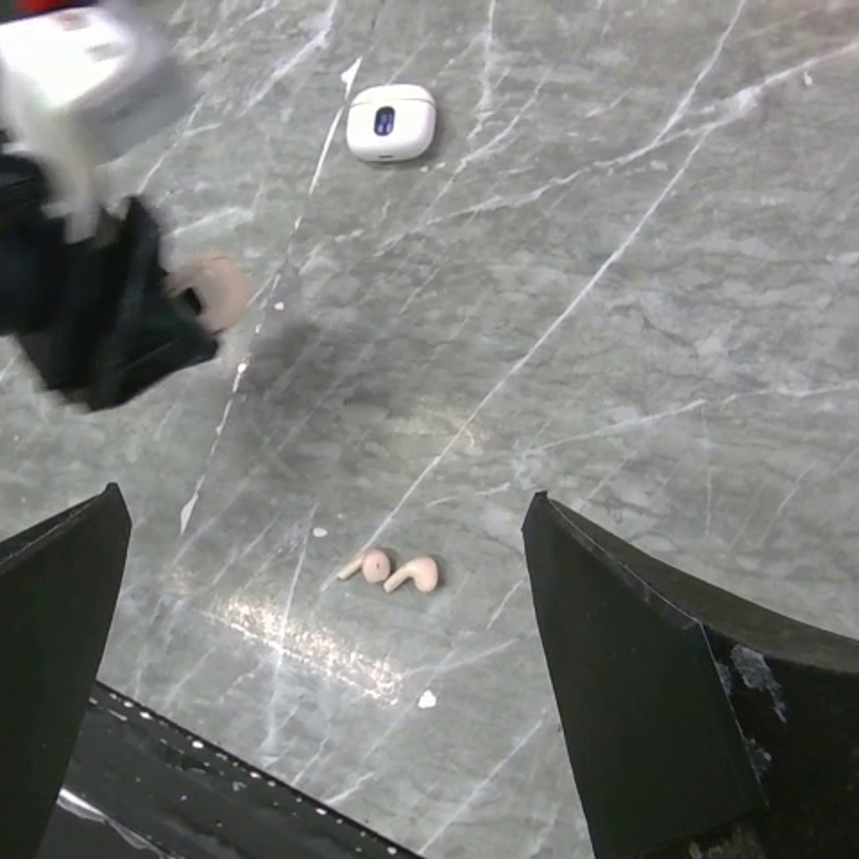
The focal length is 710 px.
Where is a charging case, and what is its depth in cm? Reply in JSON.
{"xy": [392, 120], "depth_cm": 41.5}
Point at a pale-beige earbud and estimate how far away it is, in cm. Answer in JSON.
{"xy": [373, 562], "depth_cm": 38.0}
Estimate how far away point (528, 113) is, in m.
0.414
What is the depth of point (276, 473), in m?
0.419
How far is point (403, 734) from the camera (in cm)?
36.8
